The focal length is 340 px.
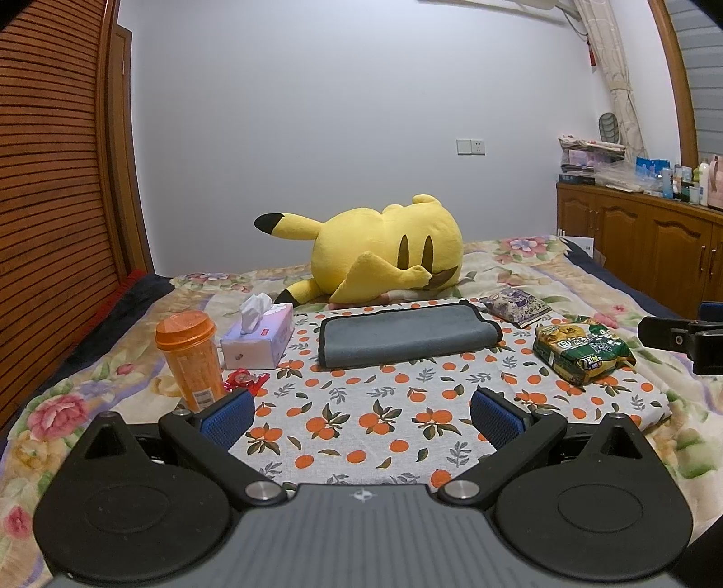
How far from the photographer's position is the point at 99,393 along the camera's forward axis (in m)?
0.43

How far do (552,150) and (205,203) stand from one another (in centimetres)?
215.1

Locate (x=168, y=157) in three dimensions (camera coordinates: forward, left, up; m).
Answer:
(1.591, 1.175, 0.933)

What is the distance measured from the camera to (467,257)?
1082 millimetres

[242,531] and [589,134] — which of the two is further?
[589,134]

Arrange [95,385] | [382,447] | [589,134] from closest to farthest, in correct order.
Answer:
1. [382,447]
2. [95,385]
3. [589,134]

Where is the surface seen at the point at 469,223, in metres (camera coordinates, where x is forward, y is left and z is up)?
(1.880, -0.618, 0.535)

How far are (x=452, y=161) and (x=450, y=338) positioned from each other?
1549mm

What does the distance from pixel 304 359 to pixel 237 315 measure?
36.6 centimetres

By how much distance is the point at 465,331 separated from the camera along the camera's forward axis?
0.55 meters

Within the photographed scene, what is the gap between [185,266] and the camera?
1.86m

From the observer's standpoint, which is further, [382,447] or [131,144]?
[131,144]

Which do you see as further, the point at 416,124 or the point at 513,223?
the point at 513,223

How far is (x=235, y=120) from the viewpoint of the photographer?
1.56 meters

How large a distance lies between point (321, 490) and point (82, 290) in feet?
3.09

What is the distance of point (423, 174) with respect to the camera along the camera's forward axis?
176.1 cm

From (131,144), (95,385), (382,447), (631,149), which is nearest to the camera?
(382,447)

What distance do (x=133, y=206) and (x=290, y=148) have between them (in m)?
1.00

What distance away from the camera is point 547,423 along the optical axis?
0.272 ft

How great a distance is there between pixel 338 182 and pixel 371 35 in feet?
3.07

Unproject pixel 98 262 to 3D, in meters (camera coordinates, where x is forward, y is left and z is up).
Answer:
(0.723, 0.759, 0.147)

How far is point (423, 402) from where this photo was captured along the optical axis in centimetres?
42.1

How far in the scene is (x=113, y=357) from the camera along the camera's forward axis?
0.55m
